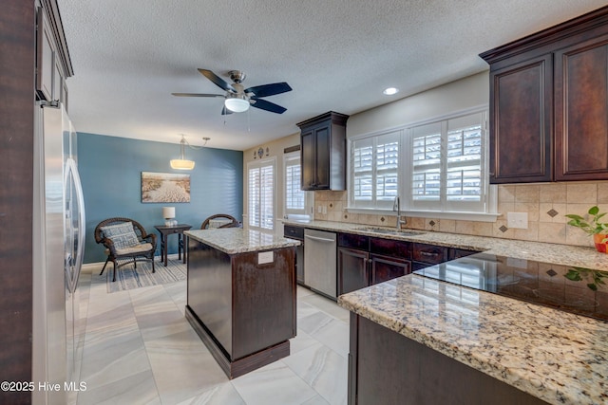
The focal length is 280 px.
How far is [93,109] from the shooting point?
11.7ft

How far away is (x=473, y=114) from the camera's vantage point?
2580 mm

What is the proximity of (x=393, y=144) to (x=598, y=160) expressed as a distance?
1786 mm

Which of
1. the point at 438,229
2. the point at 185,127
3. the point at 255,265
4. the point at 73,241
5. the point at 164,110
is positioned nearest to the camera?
the point at 73,241

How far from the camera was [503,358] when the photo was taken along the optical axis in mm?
599

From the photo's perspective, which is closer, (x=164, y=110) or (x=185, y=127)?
(x=164, y=110)

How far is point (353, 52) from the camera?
2.20 m

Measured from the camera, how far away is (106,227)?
455 centimetres

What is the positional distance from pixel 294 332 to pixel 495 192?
7.02ft

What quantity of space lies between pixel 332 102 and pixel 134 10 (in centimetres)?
215

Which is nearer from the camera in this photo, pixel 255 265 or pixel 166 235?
pixel 255 265

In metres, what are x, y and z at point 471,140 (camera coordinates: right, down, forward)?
(1.57, -0.58, 2.59)

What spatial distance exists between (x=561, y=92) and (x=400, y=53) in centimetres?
112

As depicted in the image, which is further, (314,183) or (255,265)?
(314,183)

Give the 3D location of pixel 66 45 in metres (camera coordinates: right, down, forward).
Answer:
(-1.74, -1.15, 2.02)

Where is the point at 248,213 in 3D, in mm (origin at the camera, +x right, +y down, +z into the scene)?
(-1298, 266, 6449)

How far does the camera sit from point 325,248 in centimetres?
336

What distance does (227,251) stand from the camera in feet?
6.35

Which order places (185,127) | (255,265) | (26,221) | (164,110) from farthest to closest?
(185,127), (164,110), (255,265), (26,221)

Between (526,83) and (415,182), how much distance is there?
1.28 meters

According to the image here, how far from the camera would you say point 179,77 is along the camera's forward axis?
261 cm

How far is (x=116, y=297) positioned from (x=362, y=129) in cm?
380

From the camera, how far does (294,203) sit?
16.0 feet
